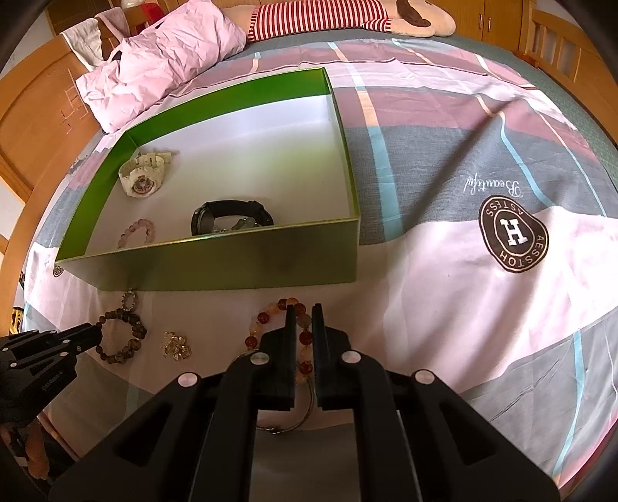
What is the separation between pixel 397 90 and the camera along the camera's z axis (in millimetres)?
283

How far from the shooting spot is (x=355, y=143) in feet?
0.758

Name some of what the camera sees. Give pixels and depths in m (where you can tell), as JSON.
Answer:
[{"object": "striped plush toy", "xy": [320, 17]}, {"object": "pink pillow", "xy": [162, 53]}, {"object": "bed", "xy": [443, 162], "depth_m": 0.201}]

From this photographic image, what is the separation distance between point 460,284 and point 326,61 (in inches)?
19.49

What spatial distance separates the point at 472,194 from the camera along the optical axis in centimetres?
17.9

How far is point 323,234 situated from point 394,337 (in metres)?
0.087

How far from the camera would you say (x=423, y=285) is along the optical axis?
0.499 feet

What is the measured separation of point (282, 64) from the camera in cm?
40.8

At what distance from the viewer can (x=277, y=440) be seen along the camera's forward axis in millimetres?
117

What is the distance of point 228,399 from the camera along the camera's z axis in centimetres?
5.6

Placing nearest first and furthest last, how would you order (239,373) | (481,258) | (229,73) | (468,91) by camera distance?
(239,373)
(481,258)
(468,91)
(229,73)

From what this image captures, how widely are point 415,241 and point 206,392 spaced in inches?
5.95

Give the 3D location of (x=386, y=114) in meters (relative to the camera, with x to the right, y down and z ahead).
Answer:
(0.102, -0.173, 0.252)

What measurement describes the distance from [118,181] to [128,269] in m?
0.177

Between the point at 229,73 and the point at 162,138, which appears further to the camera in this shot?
the point at 229,73

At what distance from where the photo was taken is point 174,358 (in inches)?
5.98

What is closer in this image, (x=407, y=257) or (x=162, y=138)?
(x=407, y=257)

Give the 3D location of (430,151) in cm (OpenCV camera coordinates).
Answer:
(13.3, -10.7, 21.2)
